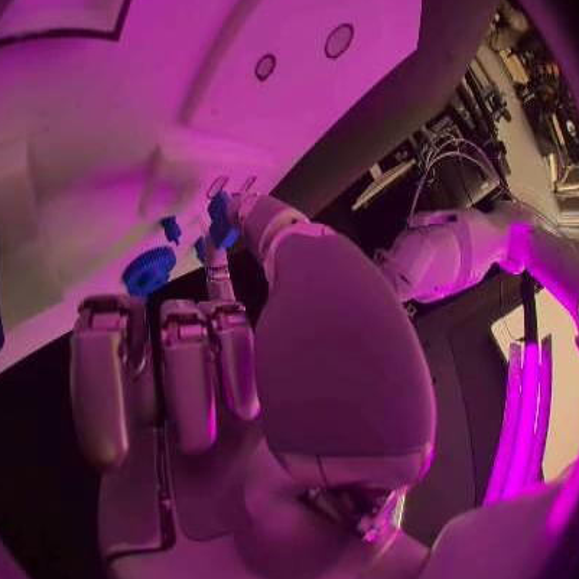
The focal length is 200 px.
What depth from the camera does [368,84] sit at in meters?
0.14

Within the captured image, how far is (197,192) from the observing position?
0.414 ft

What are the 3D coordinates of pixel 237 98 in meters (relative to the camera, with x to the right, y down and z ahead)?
(-0.025, -0.080, 0.080)

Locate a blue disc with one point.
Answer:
(149,272)

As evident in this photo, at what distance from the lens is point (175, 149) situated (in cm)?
8.4

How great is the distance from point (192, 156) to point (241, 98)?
40 millimetres

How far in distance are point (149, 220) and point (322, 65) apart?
14.4 centimetres

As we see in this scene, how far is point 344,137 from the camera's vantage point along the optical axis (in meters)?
0.23

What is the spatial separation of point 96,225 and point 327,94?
183mm

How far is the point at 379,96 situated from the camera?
0.17m

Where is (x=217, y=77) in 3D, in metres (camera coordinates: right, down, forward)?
(-0.029, -0.075, 0.061)

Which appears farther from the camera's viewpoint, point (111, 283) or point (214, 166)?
point (111, 283)

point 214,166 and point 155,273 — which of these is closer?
point 214,166

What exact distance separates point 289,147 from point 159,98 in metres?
0.13

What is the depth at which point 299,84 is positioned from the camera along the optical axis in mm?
97

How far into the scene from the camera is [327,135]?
19.0cm

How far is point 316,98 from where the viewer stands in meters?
0.12
